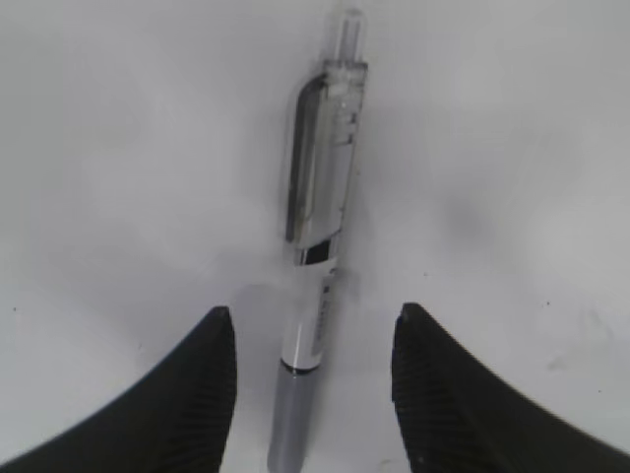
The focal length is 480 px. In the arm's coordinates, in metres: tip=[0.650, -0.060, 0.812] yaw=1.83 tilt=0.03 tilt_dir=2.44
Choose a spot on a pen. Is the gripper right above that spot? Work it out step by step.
Pen: at (331, 98)
Going straight down, the gripper lands at: (310, 298)
Offset right in the picture: about 0.005 m
Offset up in the picture: about 0.053 m
Picture right, in the arm's axes = (cos(yaw), sin(yaw)) = (cos(1.83), sin(1.83)) = (-0.256, 0.967)
Picture up, in the arm's axes = (-sin(yaw), cos(yaw)) = (-0.967, -0.256)
Move = offset right * picture right + offset up * picture up = 0.005 * (-0.256, 0.967) + 0.053 * (-0.967, -0.256) = (-0.053, -0.009) m
New position = tip + move = (0.650, -0.060) + (-0.053, -0.009) = (0.597, -0.069) m
Distance to move = sqrt((-0.053)^2 + (-0.009)^2) = 0.054 m
Lined up (within 0.02 m)? 0.054 >= 0.02, so no
